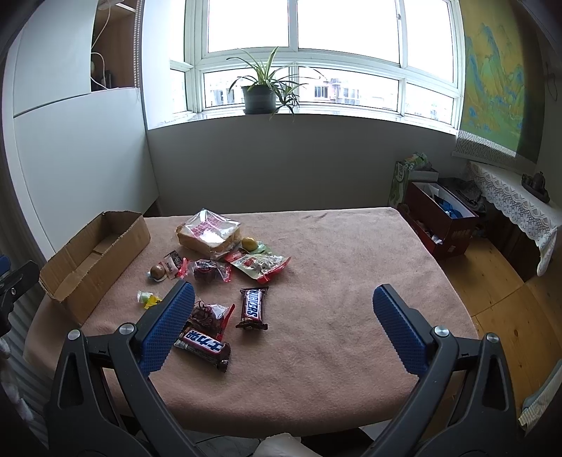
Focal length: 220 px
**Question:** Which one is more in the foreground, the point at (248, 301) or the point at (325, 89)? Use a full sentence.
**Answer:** Of the point at (325, 89) and the point at (248, 301), the one nearer the lens is the point at (248, 301).

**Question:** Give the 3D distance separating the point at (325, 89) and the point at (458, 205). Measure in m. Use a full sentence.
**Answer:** Between the point at (325, 89) and the point at (458, 205), the distance is 1.203 m.

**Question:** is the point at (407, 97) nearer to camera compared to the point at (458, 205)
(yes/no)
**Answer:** No.

